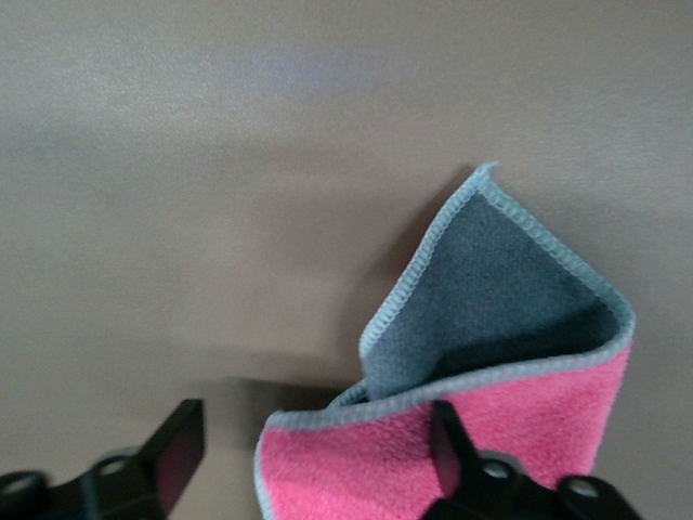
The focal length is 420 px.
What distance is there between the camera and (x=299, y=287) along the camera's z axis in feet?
0.530

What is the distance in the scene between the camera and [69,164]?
0.152 meters

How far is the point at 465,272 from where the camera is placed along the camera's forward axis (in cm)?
15.8

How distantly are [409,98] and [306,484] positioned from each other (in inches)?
5.62

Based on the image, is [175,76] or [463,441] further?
[175,76]

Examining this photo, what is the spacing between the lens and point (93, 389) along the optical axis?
17.2cm

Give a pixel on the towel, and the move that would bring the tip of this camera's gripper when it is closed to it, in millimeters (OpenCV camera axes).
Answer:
(476,336), offset (60, -31, -1)

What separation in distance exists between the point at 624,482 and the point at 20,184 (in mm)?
272

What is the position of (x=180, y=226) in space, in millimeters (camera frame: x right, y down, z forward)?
(-63, -13, 157)

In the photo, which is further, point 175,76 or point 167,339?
point 167,339

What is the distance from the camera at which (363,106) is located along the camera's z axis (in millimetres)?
147

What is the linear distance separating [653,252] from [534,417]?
0.077 meters

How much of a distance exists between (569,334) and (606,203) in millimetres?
51

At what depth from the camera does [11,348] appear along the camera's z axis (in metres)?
0.169

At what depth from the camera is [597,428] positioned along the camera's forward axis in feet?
0.507

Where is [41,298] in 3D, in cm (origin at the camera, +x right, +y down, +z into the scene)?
(-12.1, 1.5, 16.4)

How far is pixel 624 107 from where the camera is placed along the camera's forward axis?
0.477 feet

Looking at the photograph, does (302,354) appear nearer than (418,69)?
No
